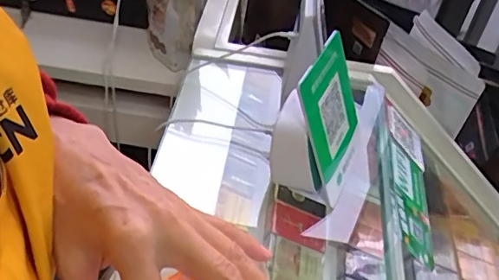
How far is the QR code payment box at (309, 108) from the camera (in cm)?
54.3
